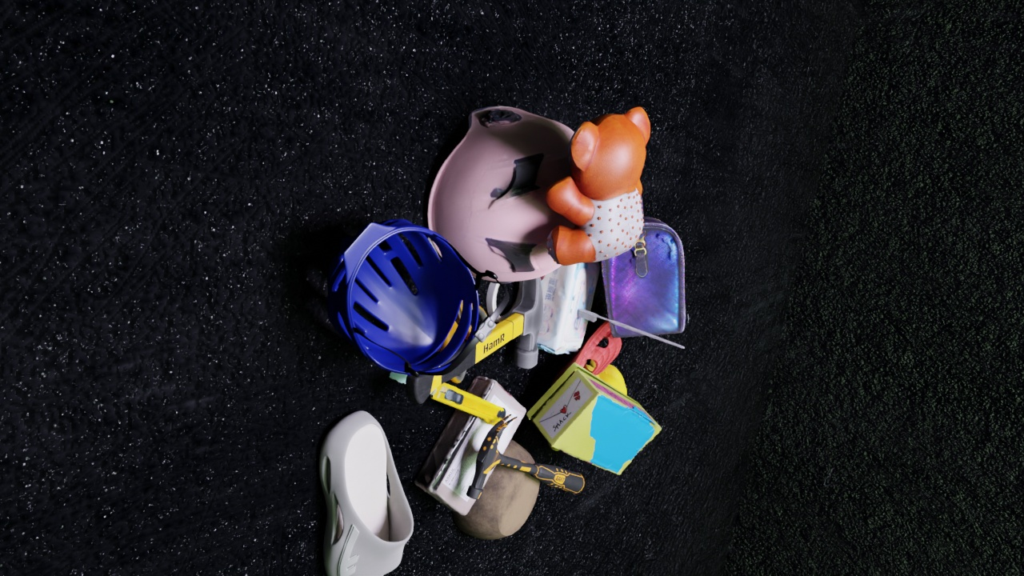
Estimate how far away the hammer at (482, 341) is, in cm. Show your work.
Opposite edges: (408, 394), (538, 286)
Real span parallel to the image plane ≈ 22.7 cm
Span in the image = √((538 − 408)² + (394 − 286)²) = 169 px
Focal length ≈ 730 px
Distance = focal length × real span ÷ span in the image = 730 × 22.7 ÷ 169 = 98.1 cm
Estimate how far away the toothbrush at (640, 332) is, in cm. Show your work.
Opposite edges: (578, 312), (685, 347)
Real span parallel to the image plane ≈ 16.9 cm
Span in the image = √((685 − 578)² + (347 − 312)²) = 113 px
Distance = focal length × real span ÷ span in the image = 730 × 16.9 ÷ 113 = 109.2 cm
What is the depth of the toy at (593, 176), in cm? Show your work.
Opposite edges: (603, 115), (590, 262)
Real span parallel to the image plane ≈ 17.3 cm
Span in the image = √((603 − 590)² + (262 − 115)²) = 148 px
Distance = focal length × real span ÷ span in the image = 730 × 17.3 ÷ 148 = 85.3 cm
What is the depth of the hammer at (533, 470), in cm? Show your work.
Opposite edges: (467, 490), (585, 484)
Real span parallel to the image plane ≈ 18.0 cm
Span in the image = √((585 − 467)² + (490 − 484)²) = 118 px
Distance = focal length × real span ÷ span in the image = 730 × 18.0 ÷ 118 = 111.4 cm
